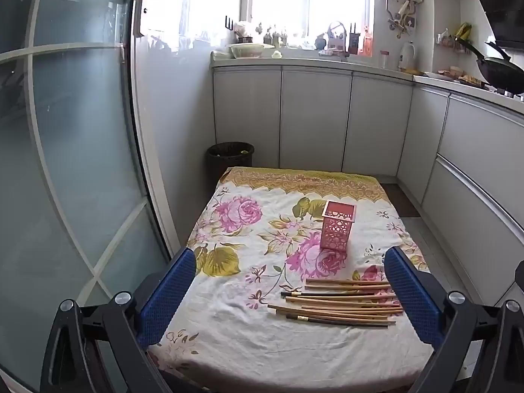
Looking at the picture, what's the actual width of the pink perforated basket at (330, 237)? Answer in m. around 0.065 m
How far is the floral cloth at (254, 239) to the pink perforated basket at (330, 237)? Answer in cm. around 19.3 cm
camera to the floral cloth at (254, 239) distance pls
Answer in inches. around 23.1 in
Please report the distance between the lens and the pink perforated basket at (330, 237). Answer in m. around 0.546 m
